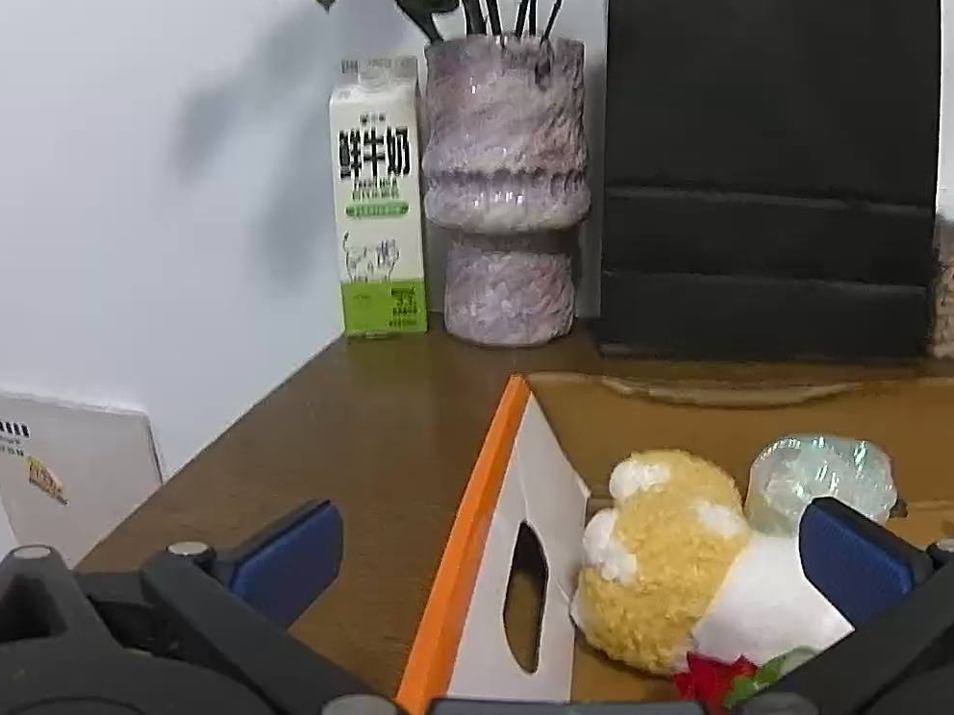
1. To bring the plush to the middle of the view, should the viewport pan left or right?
right
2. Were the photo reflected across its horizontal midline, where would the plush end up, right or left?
right
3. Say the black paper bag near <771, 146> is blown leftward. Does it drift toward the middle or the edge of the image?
the middle
